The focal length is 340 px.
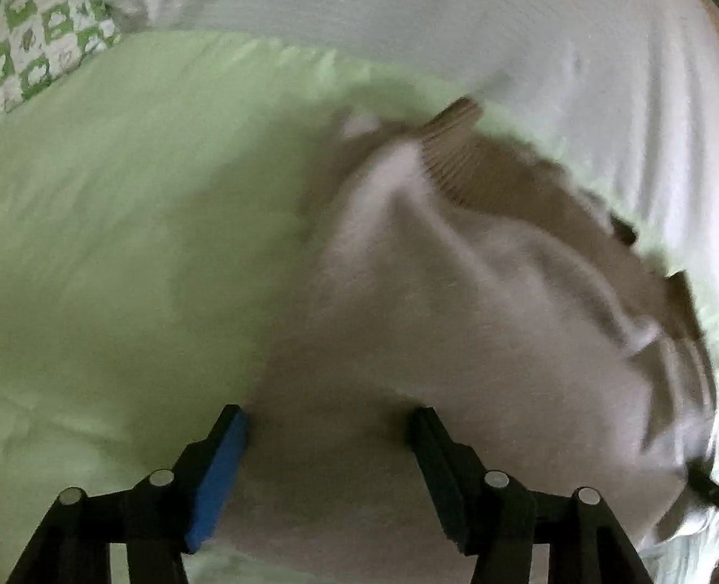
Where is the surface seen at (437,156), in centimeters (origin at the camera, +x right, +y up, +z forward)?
(4.8, 8.3, 19.2)

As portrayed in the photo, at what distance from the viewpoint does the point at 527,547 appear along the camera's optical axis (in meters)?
0.05

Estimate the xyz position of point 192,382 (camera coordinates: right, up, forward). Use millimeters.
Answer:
(-64, -34, 116)

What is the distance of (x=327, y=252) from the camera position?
0.459ft

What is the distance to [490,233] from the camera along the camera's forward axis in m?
0.17

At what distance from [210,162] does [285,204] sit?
0.191 ft

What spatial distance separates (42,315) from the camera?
0.343 ft

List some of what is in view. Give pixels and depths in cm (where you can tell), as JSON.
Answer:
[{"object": "white ribbed cover", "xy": [444, 30]}, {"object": "small pale pink garment", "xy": [444, 297], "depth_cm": 13.8}, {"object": "tan ribbed cuff", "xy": [461, 150], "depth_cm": 20.4}, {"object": "light green sheet", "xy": [90, 232], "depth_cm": 13.3}]

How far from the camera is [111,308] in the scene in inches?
4.69

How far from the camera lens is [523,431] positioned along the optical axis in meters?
0.12

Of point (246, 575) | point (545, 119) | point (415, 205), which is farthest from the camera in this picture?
point (545, 119)

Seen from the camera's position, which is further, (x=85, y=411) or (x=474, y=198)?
(x=474, y=198)

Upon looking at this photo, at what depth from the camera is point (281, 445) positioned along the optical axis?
0.11m

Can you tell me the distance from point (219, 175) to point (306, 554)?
7.46 inches

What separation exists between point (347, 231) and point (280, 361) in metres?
0.06

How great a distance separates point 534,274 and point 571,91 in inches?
8.19

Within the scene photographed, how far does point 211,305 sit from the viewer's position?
134 millimetres

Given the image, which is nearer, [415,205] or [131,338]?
[131,338]
